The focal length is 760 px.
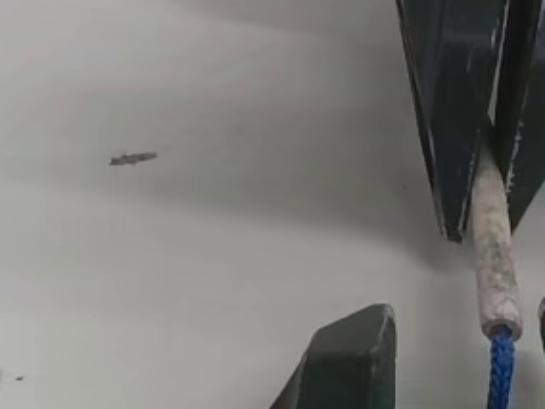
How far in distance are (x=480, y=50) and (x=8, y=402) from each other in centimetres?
8.0

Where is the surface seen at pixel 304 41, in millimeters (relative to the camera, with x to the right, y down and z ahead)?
(7, -34, 163)

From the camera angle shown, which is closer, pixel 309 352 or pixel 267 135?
pixel 309 352

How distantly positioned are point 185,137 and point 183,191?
1.4cm

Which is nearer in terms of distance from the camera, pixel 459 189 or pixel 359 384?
pixel 359 384

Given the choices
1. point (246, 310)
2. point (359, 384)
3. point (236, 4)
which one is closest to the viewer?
point (359, 384)

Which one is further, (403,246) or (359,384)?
(403,246)

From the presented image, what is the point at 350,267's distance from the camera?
11.8 centimetres

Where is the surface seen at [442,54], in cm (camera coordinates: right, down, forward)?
(2.4, -2.1, 10.6)

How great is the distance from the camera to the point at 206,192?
13.1 centimetres

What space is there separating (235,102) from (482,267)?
0.067 metres

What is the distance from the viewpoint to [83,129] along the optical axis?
14.5 cm

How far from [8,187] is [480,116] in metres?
0.079

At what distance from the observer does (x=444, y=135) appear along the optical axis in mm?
107

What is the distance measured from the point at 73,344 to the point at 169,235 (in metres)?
0.023

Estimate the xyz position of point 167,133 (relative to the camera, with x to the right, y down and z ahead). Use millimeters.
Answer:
(-18, -13, 143)

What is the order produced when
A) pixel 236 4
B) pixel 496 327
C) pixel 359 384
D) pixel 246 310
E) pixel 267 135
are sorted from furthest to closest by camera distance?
pixel 236 4
pixel 267 135
pixel 246 310
pixel 496 327
pixel 359 384

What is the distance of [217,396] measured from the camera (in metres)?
0.104

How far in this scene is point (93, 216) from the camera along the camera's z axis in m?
0.129

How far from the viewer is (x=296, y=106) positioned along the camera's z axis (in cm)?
14.7

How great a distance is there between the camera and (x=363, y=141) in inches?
5.45

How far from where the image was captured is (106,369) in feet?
0.356
